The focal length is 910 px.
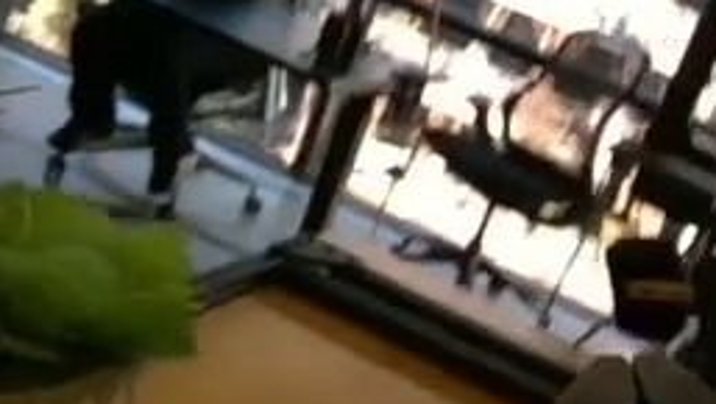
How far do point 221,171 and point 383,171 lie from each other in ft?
2.228

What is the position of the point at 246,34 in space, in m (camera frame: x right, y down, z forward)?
(-0.244, -0.385, 2.197)

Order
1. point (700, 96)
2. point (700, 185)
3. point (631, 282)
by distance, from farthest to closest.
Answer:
point (700, 96) > point (700, 185) > point (631, 282)

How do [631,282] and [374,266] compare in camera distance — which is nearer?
[631,282]

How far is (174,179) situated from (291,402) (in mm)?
2813

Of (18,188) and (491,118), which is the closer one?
(18,188)

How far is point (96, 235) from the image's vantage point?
343 mm

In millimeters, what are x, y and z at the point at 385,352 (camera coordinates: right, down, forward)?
(23, 115, 697)

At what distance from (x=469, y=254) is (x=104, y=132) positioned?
4.296ft

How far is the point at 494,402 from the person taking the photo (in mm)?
673

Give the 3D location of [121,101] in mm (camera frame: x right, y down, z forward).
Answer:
(-768, -332, 3255)

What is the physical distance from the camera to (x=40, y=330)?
11.95 inches

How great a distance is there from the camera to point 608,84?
3.269 meters

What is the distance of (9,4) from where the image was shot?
386.9cm

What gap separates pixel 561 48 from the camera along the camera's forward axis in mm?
3318

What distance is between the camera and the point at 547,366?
0.719 metres

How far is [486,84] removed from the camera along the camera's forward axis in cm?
344.7

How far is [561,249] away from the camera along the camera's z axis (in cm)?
311.5

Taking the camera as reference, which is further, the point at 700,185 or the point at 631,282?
the point at 700,185

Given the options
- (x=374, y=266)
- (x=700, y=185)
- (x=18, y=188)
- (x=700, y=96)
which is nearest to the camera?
(x=18, y=188)

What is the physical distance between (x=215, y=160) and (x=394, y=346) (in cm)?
292.8

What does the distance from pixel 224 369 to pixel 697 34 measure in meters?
0.794

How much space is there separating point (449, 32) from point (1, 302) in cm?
326.5
